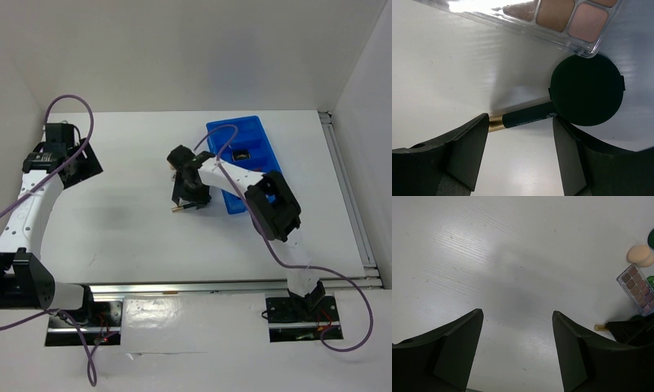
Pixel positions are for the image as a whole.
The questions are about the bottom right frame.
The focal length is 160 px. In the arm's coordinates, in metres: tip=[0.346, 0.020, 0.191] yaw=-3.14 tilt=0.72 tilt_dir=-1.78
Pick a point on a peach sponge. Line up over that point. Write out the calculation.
Peach sponge: pixel (640, 255)
Spot straight below the gripper: (503, 287)
Offset right in the image ≈ 0.275 m
Offset up in the image ≈ 0.069 m
Image right, in the arm's axes = (cos(yaw), sin(yaw)) = (cos(-3.14), sin(-3.14)) = (-1.000, -0.002)
Image up, in the arm's axes = (-sin(yaw), cos(yaw)) = (0.002, -1.000)
Move = offset right · image right + offset up · image up = 0.275 · (-1.000, -0.002) + 0.069 · (0.002, -1.000) = (-0.275, -0.070) m
Target = tip + move = (0.346, 0.020) + (-0.275, -0.070) = (0.071, -0.050) m
Length of the move = √((-0.275)² + (-0.070)²) = 0.284 m
Lined up already (within 0.02 m)? 0.284 ≥ 0.02, so no
